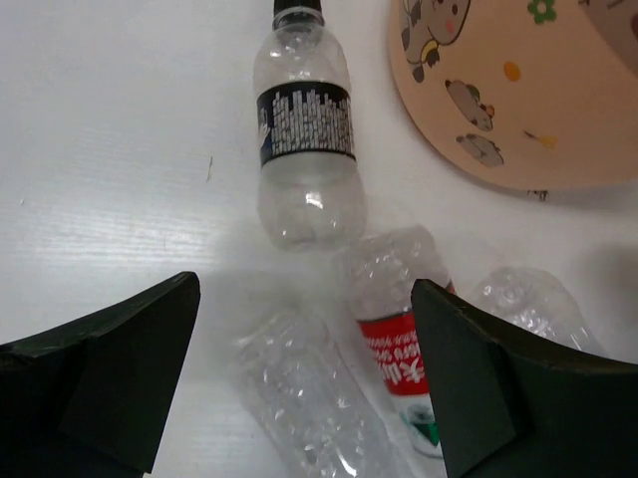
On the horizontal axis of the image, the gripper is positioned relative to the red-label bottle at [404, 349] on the left.
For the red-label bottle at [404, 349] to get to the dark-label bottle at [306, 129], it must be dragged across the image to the left.
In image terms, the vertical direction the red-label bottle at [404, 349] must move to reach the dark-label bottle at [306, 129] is up.
